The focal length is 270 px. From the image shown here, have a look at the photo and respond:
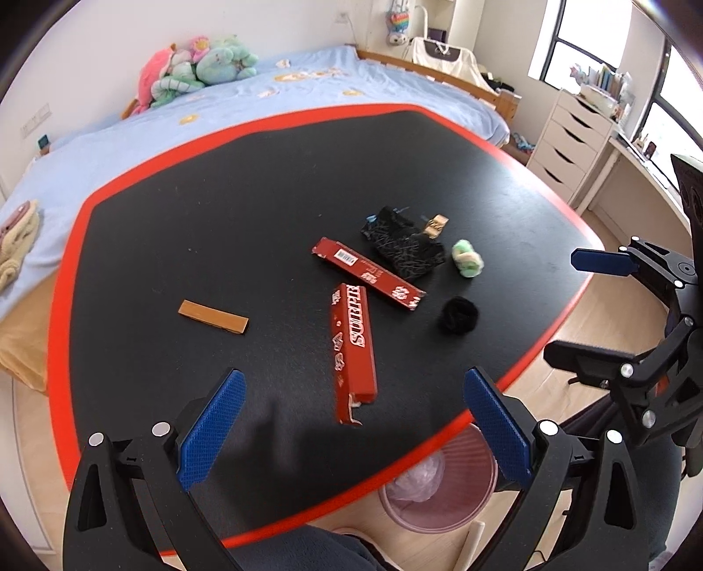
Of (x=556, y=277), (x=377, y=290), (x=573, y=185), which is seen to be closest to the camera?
(x=377, y=290)

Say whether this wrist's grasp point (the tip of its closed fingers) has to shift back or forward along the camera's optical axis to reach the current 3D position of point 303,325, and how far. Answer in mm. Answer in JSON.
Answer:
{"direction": "forward", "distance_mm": 56}

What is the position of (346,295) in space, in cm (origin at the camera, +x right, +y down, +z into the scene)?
(-0.6, -0.2, 18.5)

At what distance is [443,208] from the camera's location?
0.273 metres

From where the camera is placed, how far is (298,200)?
260 millimetres

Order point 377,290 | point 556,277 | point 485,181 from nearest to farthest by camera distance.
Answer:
point 377,290 < point 556,277 < point 485,181

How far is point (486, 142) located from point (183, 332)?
556 mm

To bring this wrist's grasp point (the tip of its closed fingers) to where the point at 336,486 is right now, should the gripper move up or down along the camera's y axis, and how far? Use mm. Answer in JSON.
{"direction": "down", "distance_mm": 76}

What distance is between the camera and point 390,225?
0.203 m

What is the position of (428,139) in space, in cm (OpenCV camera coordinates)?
(12.1, -26.0, 37.8)

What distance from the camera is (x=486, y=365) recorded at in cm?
17.9

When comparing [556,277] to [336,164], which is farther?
[336,164]

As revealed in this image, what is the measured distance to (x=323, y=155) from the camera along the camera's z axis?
315 mm

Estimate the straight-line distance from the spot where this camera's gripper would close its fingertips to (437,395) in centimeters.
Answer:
7.2

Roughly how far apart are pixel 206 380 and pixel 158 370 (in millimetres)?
44

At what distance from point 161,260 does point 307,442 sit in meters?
0.206

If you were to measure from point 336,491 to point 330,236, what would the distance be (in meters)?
0.197

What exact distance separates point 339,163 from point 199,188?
0.176 metres

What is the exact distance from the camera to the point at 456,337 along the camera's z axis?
19.0 cm

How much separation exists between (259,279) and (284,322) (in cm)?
4.4

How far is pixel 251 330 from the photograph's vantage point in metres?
0.180

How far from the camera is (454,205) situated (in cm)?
27.8

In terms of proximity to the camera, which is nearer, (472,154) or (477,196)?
(477,196)

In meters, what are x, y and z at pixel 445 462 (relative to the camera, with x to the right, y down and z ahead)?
(0.206, 0.374, 0.510)

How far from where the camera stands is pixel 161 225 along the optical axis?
23.1 centimetres

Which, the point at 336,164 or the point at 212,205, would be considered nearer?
the point at 212,205

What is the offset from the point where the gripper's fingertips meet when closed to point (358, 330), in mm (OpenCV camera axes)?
(2, -14, 40)
